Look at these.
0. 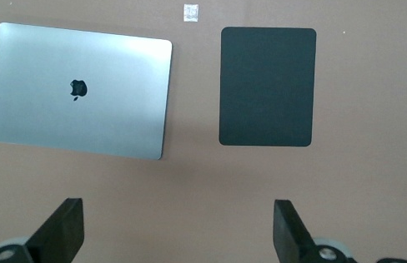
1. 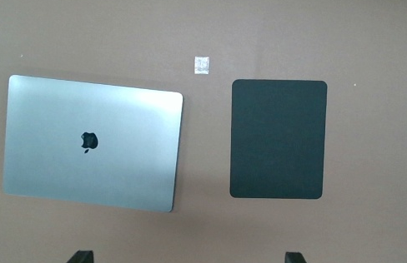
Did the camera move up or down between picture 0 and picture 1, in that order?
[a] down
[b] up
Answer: b
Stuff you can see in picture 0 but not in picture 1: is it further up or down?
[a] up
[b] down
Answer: b
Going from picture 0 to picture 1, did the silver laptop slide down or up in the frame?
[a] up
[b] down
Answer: b
